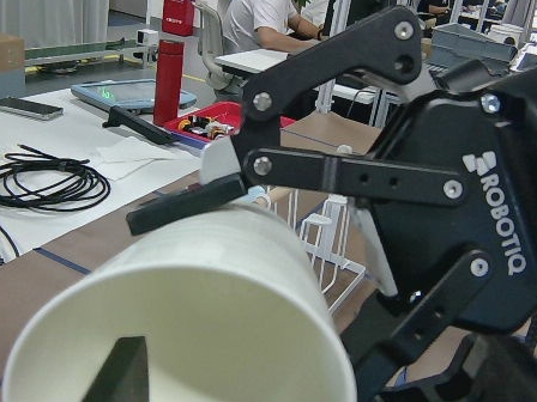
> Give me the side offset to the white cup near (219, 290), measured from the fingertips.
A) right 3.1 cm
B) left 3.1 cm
B) left 3.1 cm
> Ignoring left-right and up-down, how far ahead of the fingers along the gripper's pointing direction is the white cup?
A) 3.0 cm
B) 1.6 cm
B) 1.6 cm
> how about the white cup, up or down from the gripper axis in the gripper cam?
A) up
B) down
A) up
